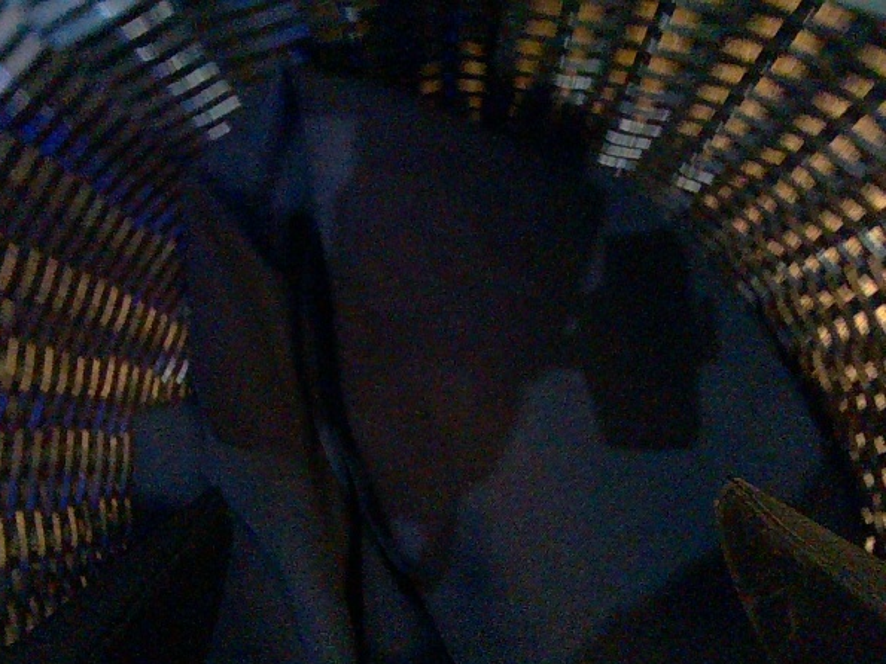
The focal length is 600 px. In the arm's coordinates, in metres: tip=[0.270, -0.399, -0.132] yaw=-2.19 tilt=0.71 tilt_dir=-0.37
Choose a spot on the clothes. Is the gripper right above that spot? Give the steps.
Clothes: pixel (440, 329)
Going straight down, the gripper lands at: (490, 479)
Error right in the image ~ -0.017 m
Error up in the image ~ 0.049 m
Image right, in the arm's axes = (cos(yaw), sin(yaw)) = (cos(-2.19), sin(-2.19)) = (-0.580, -0.814)
Image up, in the arm's axes = (-sin(yaw), cos(yaw)) = (0.814, -0.580)
Move = error right * image right + error up * image up = -0.017 * (-0.580, -0.814) + 0.049 * (0.814, -0.580) = (0.050, -0.015) m
Target = tip + move = (0.270, -0.399) + (0.050, -0.015) = (0.320, -0.414) m
Distance to move = sqrt(0.050**2 + (-0.015)**2) = 0.052 m
Lined up (within 0.02 m)? 0.052 >= 0.02, so no
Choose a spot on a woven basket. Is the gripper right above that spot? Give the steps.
Woven basket: pixel (37, 374)
Going straight down, the gripper lands at: (490, 479)
Error right in the image ~ -0.159 m
Error up in the image ~ 0.032 m
Image right, in the arm's axes = (cos(yaw), sin(yaw)) = (cos(-2.19), sin(-2.19)) = (-0.580, -0.814)
Image up, in the arm's axes = (-sin(yaw), cos(yaw)) = (0.814, -0.580)
Move = error right * image right + error up * image up = -0.159 * (-0.580, -0.814) + 0.032 * (0.814, -0.580) = (0.118, 0.111) m
Target = tip + move = (0.270, -0.399) + (0.118, 0.111) = (0.388, -0.288) m
Distance to move = sqrt(0.118**2 + 0.111**2) = 0.162 m
Lined up (within 0.02 m)? 0.162 >= 0.02, so no
